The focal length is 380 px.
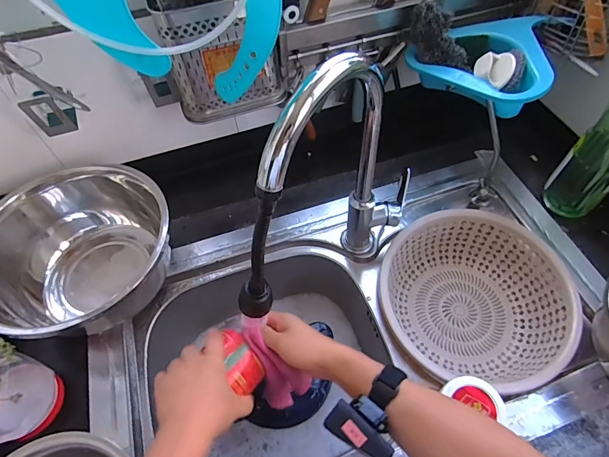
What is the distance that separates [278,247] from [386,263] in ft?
0.632

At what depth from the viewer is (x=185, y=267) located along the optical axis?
0.656 m

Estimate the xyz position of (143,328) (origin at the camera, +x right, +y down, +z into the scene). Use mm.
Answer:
(-255, 160, 617)

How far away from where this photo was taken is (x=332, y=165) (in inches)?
32.91

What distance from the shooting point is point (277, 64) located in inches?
22.92

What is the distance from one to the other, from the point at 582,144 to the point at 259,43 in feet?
1.828

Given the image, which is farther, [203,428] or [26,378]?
[26,378]

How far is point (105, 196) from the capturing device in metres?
0.589

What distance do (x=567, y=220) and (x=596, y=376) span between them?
289 mm

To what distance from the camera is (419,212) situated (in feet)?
2.353

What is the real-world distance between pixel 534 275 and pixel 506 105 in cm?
31.0

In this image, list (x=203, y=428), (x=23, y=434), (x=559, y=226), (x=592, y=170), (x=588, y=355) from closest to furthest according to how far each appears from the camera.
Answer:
(x=203, y=428), (x=23, y=434), (x=588, y=355), (x=592, y=170), (x=559, y=226)

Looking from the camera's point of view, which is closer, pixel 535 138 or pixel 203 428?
pixel 203 428

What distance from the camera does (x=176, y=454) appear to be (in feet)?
1.141

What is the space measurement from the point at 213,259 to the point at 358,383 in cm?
35.1

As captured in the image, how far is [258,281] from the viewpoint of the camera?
42.2 centimetres

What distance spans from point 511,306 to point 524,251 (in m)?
0.108

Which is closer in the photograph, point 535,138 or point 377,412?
point 377,412

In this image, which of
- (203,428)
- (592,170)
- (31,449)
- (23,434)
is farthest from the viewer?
(592,170)

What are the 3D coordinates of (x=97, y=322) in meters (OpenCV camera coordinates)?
(-0.309, 0.141, 0.584)

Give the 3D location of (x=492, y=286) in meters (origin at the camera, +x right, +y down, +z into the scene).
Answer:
(0.363, 0.112, 0.719)

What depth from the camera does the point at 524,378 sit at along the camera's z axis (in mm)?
561

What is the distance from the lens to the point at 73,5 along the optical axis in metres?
0.327
